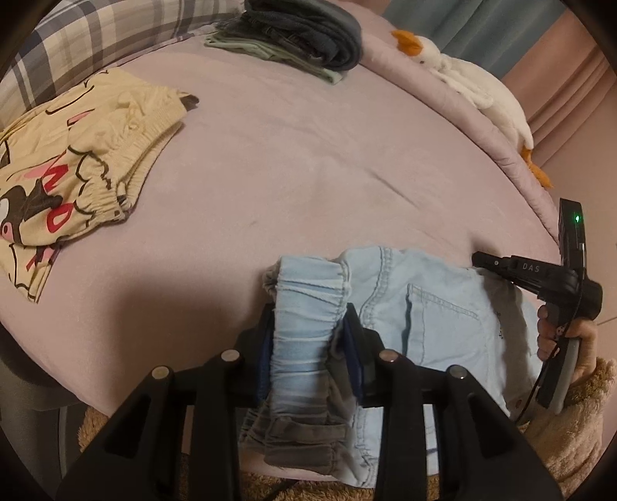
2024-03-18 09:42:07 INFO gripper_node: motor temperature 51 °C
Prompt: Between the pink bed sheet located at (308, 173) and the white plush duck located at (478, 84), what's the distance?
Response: About 81.4 cm.

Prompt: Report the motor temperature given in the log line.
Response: The motor temperature is 51 °C.

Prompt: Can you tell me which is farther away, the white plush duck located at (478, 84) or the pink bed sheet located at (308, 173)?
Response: The white plush duck.

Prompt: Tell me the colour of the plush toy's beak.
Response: The plush toy's beak is orange.

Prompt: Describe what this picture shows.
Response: A black two-jawed gripper is at a light-blue denim garment on a pink bed, with a yellow cartoon-print garment, folded dark clothes and a white plush toy further back, and a hand holding a black device marked DAS at the right.

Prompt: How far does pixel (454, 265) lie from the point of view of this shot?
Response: About 20.5 cm.

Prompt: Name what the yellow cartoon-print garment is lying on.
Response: The pink bed sheet.

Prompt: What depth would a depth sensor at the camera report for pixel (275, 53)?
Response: About 26.1 cm.

